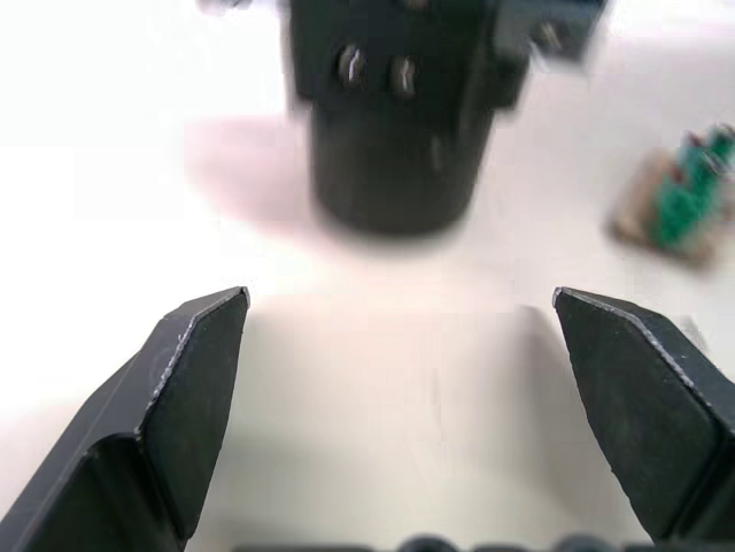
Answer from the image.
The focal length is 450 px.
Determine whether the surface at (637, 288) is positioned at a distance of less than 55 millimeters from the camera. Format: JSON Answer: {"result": false}
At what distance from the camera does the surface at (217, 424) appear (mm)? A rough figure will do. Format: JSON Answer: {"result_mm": 83}
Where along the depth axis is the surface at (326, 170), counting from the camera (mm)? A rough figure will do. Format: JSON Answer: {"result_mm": 115}
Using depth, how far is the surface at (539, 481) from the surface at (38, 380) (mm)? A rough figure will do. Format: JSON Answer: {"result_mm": 102}
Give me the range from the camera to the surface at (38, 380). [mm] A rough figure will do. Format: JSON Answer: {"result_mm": 92}
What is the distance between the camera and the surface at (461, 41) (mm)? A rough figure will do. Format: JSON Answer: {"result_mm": 75}
